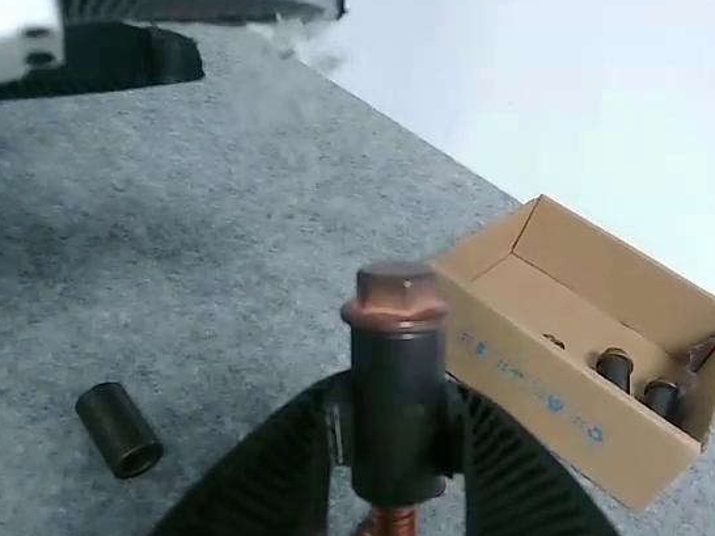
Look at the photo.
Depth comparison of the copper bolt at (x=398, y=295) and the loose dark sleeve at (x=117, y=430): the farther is the loose dark sleeve.
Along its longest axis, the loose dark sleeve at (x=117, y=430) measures 3.8 centimeters.
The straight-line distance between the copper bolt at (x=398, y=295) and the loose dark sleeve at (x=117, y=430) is 15.5 centimeters.
